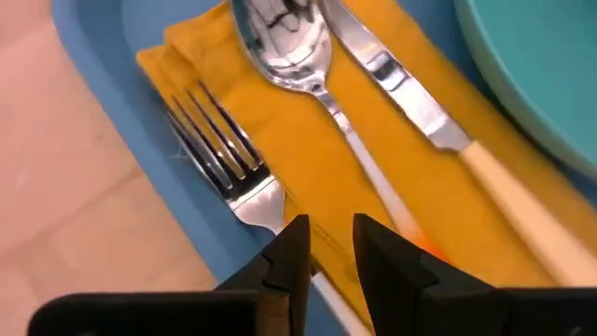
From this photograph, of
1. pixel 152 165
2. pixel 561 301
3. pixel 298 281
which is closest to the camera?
pixel 561 301

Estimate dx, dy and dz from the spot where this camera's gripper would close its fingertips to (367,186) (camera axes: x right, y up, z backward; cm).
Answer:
(2.0, 1.2, -2.9)

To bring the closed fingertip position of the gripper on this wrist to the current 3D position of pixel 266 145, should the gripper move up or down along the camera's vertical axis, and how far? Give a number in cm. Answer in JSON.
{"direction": "up", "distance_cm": 3.1}

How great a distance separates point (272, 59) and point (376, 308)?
110 millimetres

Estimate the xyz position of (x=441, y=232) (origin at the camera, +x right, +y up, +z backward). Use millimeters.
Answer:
(63, -28, -135)

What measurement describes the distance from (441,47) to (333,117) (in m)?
0.072

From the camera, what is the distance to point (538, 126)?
0.428 ft

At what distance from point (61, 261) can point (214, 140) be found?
8.9cm

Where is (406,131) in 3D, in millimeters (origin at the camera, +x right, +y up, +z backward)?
(50, 19, -142)

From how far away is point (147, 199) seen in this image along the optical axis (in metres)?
0.143

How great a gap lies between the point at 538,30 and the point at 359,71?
10.4cm

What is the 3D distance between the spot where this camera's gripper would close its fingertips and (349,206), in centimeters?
2.9

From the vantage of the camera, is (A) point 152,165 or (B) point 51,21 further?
(B) point 51,21

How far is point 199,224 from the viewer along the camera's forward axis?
0.127 m

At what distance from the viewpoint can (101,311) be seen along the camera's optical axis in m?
0.036

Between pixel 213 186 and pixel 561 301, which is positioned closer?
pixel 561 301

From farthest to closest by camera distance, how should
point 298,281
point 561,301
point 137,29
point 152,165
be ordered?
point 137,29, point 152,165, point 298,281, point 561,301

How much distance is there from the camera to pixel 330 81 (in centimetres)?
14.3

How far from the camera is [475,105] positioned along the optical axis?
14.4 cm

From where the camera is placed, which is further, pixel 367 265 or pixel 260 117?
pixel 260 117

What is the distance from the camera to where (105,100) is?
13.1 centimetres

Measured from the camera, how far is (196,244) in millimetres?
126

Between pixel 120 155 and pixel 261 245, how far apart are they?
0.081 meters

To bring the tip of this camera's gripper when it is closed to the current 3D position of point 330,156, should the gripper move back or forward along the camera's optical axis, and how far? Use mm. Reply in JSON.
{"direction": "forward", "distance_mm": 29}

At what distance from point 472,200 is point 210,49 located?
13.8cm

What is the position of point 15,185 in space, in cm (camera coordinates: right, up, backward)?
(-13.3, -0.7, -14.0)

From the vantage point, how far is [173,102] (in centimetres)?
13.5
